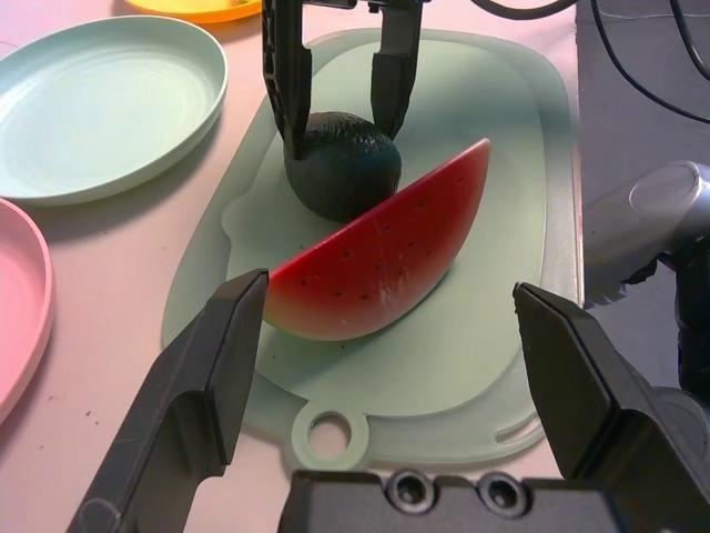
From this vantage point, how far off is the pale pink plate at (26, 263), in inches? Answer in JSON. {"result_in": 10.0}
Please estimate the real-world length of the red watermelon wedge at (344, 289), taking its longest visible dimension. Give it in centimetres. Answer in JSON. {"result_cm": 10.7}
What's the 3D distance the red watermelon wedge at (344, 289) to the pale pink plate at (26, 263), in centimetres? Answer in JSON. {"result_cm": 20.3}
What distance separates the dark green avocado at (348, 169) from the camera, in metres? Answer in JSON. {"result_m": 0.229}
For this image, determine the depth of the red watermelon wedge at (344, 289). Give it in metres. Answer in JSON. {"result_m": 0.181}
